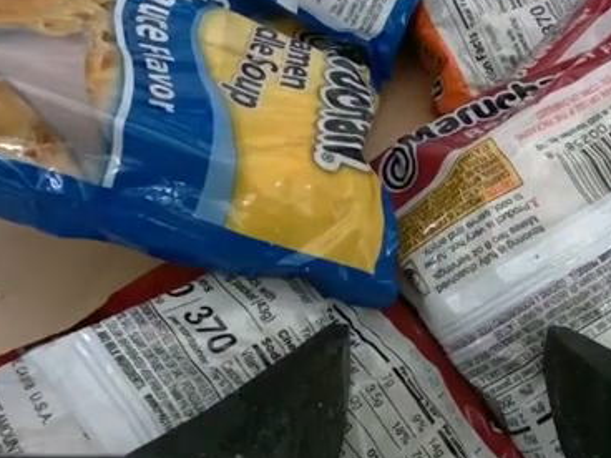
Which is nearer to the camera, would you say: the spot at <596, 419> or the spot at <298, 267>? spot at <596, 419>
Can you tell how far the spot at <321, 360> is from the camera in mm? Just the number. 87
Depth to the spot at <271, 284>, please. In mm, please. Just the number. 114
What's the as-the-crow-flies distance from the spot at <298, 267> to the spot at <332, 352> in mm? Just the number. 23
